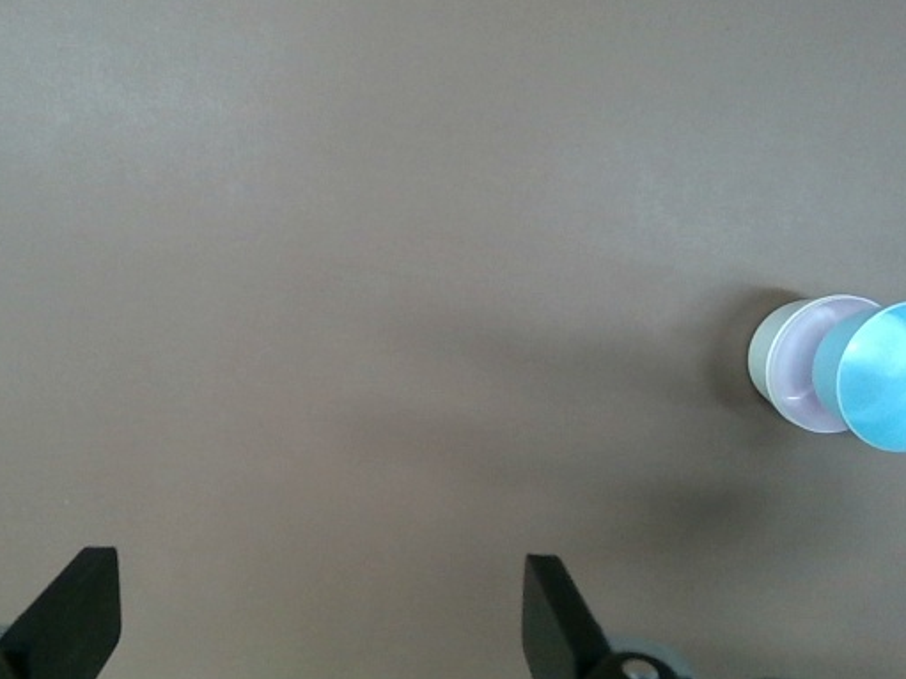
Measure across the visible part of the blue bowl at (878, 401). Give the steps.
Actual span ≈ 9.9 cm
Edge pixels: (870, 312), (870, 444)
Span in pixels = 444 - 312 = 132 px
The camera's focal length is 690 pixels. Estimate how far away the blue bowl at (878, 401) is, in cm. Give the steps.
Distance = focal length × actual span / span in pixels = 690 × 9.9 / 132 = 51.8 cm
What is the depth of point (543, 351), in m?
0.608
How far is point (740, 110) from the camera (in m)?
0.582
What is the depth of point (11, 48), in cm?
53.3
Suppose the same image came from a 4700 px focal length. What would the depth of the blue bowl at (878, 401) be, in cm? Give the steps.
Distance = focal length × actual span / span in pixels = 4700 × 9.9 / 132 = 352.5 cm
